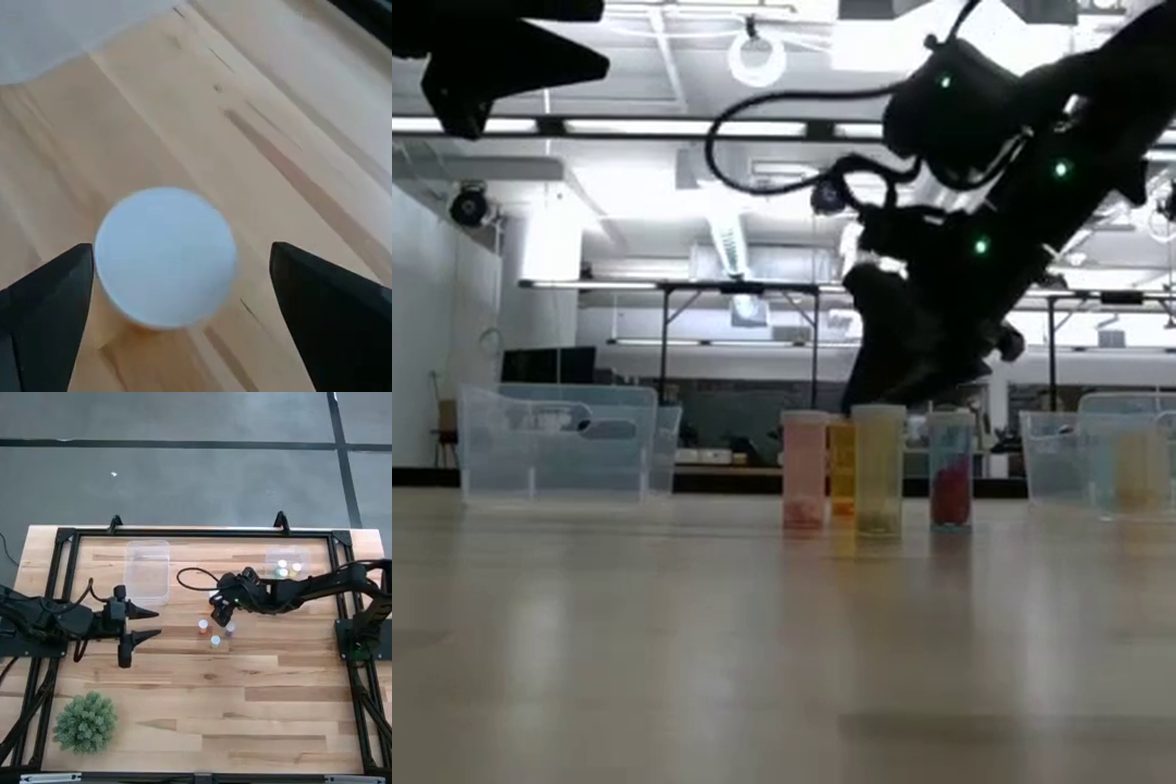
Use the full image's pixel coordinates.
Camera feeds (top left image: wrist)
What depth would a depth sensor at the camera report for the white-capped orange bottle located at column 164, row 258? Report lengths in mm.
107 millimetres
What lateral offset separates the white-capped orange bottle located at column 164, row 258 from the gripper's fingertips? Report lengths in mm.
left: 8 millimetres
